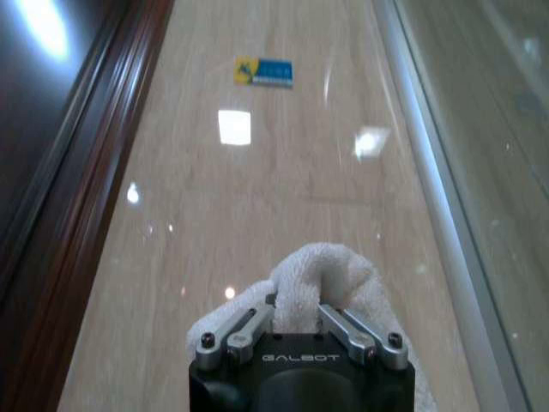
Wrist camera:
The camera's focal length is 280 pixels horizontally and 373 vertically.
Looking through the camera, the spot at (437, 382) is about 36.3 cm away.
